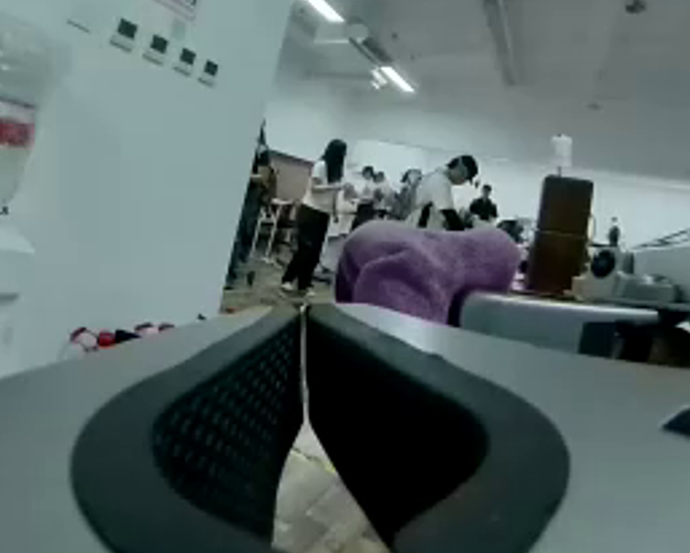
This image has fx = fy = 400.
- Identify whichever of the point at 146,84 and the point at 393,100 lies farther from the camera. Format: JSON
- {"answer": "point at 393,100"}
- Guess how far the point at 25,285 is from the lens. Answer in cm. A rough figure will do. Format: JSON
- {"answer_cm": 75}
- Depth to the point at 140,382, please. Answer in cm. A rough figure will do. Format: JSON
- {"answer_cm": 8}
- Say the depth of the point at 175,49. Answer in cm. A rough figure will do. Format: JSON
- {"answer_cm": 111}
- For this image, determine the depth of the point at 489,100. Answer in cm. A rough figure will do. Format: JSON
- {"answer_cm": 487}
